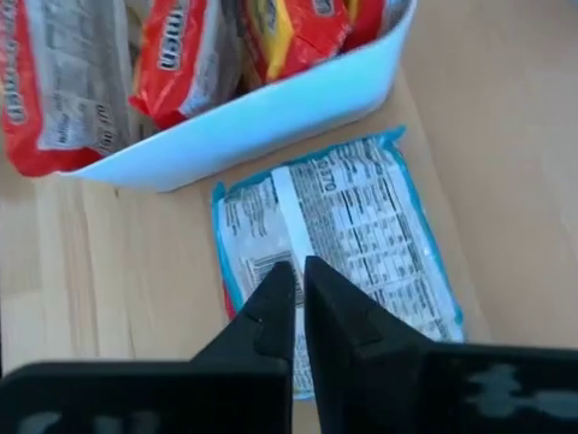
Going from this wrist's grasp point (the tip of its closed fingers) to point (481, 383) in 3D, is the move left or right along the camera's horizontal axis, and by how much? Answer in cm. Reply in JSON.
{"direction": "right", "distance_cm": 1.7}

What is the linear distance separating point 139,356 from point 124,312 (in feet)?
0.095

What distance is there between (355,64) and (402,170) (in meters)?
0.075

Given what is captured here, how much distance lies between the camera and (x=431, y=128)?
0.221m

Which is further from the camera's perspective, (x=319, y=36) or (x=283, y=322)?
(x=319, y=36)

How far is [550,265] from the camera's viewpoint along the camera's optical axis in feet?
0.633

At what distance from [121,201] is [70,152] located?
87 millimetres

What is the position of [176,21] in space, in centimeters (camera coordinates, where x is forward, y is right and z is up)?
(17.7, -5.3, 9.1)

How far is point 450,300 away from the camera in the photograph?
20.0 centimetres

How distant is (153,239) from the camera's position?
0.811ft

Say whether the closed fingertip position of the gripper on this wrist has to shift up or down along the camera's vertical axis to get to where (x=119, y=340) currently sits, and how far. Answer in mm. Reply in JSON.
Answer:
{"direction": "down", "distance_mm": 60}

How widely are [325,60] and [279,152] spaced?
88 mm

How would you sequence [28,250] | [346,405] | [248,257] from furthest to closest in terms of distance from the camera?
[28,250], [248,257], [346,405]

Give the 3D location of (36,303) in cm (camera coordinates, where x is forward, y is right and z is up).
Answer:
(26.1, -18.0, -6.2)

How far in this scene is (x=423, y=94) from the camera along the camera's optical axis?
0.226 m

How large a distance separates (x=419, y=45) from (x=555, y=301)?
152 millimetres

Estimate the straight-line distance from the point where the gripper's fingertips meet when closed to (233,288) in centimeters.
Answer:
12.4

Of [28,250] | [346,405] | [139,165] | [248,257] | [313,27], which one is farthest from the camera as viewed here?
[28,250]

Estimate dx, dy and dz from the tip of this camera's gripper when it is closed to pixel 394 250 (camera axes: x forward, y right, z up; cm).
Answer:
(10.0, 5.5, 0.2)

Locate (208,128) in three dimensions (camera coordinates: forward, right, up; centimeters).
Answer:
(17.6, -3.7, 4.0)

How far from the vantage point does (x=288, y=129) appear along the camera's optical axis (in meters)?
0.212

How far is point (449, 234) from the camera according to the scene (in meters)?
0.206

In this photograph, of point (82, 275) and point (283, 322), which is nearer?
point (283, 322)

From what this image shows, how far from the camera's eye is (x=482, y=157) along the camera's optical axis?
0.694 feet

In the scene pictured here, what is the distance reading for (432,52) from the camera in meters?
0.230

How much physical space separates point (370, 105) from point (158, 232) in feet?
0.492

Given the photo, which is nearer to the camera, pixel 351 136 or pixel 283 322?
pixel 283 322
